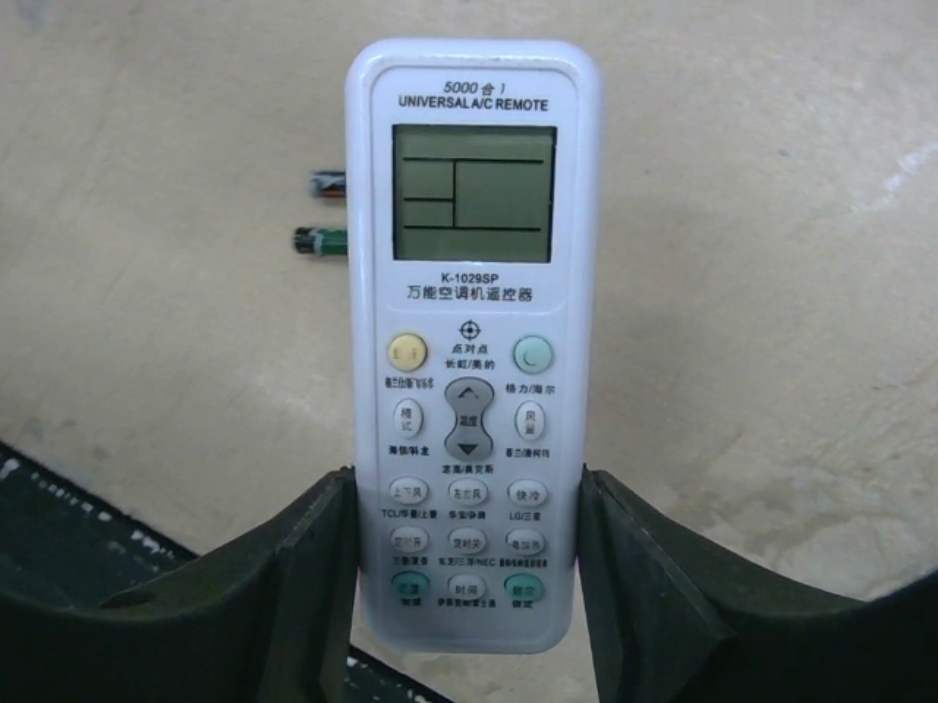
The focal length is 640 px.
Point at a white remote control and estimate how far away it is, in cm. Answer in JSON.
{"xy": [469, 110], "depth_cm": 11.7}
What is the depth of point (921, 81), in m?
0.190
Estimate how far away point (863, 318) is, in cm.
19.8
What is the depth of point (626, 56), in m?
0.209
